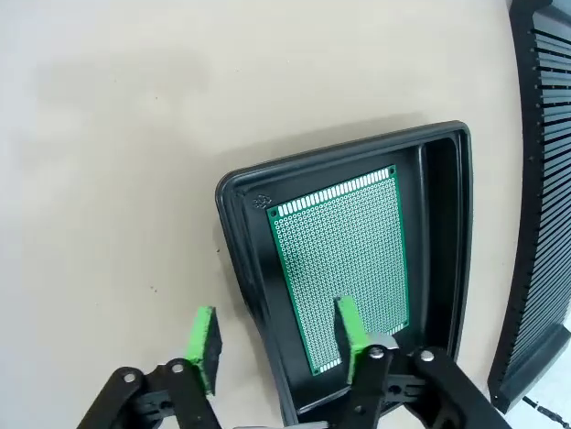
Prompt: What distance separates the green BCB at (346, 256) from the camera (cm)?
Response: 18.2 cm

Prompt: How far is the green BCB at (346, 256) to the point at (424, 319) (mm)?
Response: 96 mm

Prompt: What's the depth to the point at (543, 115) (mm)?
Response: 205 mm

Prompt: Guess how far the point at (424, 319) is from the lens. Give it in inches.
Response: 8.7 in

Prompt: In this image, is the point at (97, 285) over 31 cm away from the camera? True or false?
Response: False

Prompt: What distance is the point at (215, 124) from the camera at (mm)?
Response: 141 mm

